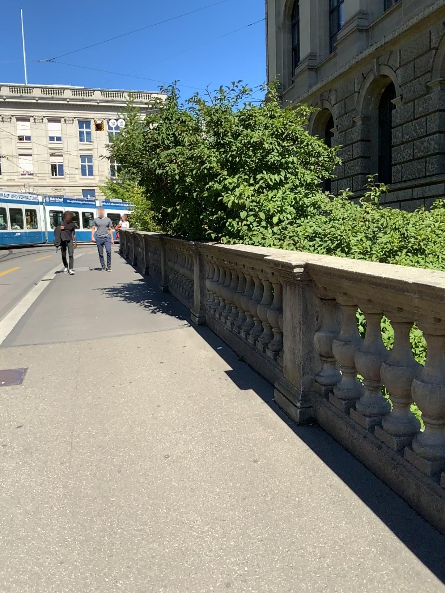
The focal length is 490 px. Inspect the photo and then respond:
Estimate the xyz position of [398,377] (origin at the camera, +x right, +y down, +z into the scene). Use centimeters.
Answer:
(85, 40, 239)

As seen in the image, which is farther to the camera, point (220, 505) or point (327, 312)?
point (327, 312)

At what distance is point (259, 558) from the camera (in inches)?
77.3

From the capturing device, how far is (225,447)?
2.92 m

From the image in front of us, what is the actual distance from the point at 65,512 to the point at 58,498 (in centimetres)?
14

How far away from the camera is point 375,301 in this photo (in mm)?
2457

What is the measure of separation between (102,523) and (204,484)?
54 centimetres

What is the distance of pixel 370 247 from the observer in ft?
15.5

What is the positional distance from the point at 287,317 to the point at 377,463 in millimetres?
1161

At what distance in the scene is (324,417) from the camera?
9.95 ft

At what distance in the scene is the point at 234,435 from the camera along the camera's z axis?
306cm

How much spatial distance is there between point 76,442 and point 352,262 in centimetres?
199

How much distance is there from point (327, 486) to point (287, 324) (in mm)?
1188

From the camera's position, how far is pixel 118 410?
3566 millimetres

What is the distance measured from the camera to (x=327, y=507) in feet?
7.45

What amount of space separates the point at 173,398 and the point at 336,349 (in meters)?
1.43

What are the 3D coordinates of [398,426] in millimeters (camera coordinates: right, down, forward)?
(861, 647, 2430)

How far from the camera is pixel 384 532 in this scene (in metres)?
2.08

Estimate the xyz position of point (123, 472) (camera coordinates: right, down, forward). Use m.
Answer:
(-0.54, 0.96, 2.68)
